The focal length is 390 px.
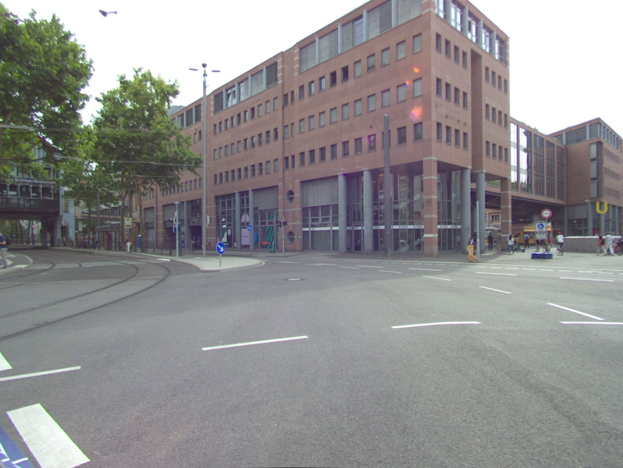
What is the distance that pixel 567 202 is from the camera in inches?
2790

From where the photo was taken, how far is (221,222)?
48858 mm

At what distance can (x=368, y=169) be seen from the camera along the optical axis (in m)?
31.8

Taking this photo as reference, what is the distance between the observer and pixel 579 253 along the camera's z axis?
121 feet

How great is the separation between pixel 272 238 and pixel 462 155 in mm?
20183

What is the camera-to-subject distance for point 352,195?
35.0m

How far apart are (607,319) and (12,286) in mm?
16937

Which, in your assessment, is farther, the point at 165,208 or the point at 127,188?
the point at 165,208

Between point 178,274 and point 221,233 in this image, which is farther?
point 221,233

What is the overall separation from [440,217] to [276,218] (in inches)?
657

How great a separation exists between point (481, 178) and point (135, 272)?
1112 inches

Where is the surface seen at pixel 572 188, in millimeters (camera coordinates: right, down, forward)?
(45771, -7728, 70129)

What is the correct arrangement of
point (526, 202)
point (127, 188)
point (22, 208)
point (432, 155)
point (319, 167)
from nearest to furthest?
point (432, 155) → point (319, 167) → point (127, 188) → point (22, 208) → point (526, 202)

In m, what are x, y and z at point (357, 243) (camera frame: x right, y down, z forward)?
(3.97, 0.78, 34.03)

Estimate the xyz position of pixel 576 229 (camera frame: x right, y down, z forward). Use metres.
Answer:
(46.27, -0.83, 69.97)

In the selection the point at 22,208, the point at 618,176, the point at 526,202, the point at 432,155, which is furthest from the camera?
the point at 618,176

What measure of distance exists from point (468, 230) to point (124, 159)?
110 ft

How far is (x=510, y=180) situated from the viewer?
37891mm

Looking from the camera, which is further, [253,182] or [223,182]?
[223,182]

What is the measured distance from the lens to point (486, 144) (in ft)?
114

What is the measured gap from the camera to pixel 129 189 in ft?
145

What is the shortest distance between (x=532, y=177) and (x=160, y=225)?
189ft

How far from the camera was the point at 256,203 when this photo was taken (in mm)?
43425
